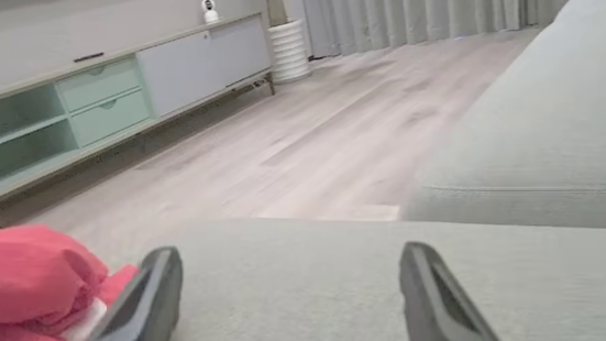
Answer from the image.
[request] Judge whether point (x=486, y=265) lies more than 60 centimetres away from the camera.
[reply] no
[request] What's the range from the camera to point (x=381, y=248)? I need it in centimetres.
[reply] 44.3
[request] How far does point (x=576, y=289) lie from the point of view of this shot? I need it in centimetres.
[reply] 32.5
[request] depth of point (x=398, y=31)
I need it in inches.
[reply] 158.4
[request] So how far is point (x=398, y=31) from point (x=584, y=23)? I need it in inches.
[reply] 113.7
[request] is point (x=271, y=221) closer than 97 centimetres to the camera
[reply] yes
